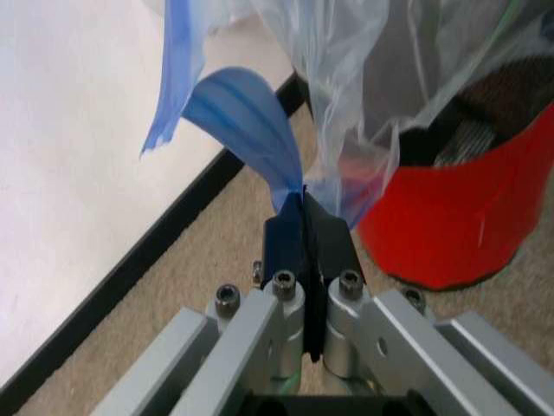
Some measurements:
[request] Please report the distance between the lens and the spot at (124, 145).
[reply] 0.462 m
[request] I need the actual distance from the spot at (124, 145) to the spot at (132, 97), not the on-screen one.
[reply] 0.062 m
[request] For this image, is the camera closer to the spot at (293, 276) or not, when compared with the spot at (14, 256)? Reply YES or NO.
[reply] YES
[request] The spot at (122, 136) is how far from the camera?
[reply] 0.456 m
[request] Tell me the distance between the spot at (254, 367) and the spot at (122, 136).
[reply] 0.473 m
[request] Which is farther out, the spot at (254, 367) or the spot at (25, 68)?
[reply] the spot at (25, 68)
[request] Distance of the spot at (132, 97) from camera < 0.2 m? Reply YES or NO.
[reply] NO
